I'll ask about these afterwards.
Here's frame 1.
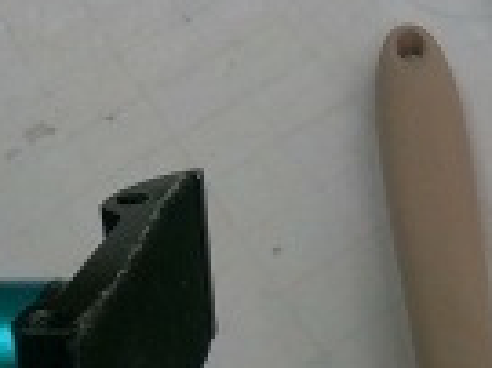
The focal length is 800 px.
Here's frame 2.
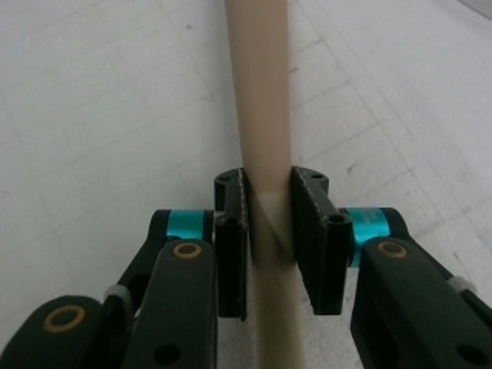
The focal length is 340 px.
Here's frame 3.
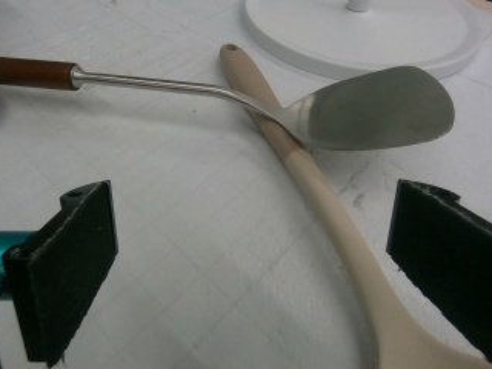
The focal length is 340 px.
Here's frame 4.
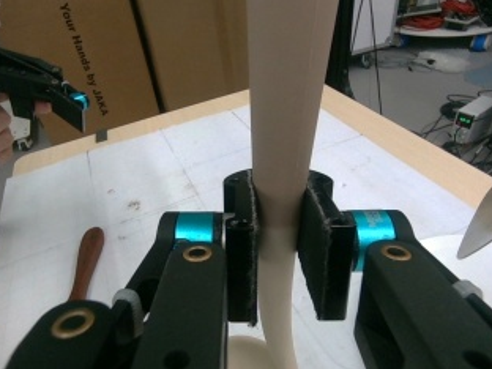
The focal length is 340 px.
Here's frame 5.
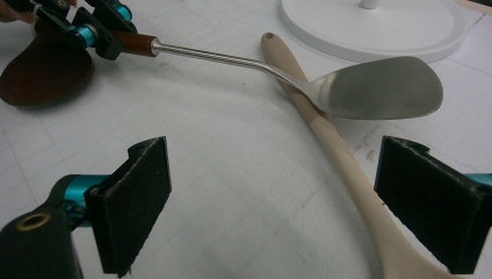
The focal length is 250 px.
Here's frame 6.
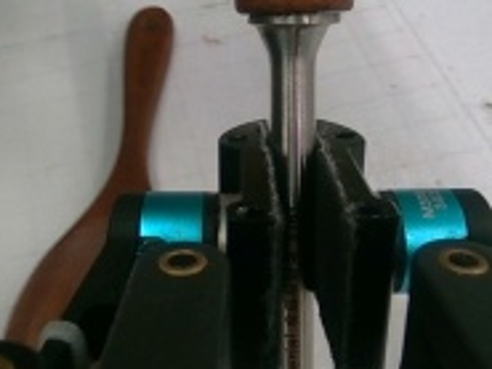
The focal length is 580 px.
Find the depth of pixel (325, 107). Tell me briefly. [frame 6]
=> Roughly 26.8 centimetres from the viewpoint.
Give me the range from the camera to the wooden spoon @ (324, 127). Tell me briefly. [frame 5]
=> Roughly 17.5 centimetres from the viewpoint.
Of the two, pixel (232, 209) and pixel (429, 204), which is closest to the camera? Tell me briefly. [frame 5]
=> Looks like pixel (429, 204).
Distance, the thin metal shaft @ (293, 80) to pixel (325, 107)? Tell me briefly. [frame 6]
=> roughly 17.0 centimetres
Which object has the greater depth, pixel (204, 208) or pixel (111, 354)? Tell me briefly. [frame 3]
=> Pixel (204, 208) is more distant.
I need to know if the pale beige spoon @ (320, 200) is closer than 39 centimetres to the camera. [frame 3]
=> Yep
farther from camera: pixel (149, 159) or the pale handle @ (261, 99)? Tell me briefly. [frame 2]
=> I think pixel (149, 159).
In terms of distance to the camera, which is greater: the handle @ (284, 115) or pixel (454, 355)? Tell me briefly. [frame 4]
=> The handle @ (284, 115) lies farther out.
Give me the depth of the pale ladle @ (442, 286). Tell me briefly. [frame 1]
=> Estimated at 16.9 centimetres.
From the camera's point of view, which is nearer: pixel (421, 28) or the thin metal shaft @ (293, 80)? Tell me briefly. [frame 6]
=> The thin metal shaft @ (293, 80) is the nearer one.
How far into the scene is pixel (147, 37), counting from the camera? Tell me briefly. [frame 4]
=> 174.4 centimetres.
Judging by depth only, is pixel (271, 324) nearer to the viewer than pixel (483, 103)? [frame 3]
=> Yep
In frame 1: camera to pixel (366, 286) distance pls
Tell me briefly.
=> Close to 19.2 centimetres.
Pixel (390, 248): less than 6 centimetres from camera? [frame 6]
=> Nope
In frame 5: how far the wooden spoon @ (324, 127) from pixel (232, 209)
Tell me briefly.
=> approx 8.3 centimetres
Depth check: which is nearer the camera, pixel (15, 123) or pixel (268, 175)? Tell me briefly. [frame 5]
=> That would be pixel (268, 175).
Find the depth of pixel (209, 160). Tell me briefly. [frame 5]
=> Roughly 17.5 centimetres from the viewpoint.
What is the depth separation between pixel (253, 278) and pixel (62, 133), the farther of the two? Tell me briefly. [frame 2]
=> 3.0 centimetres.
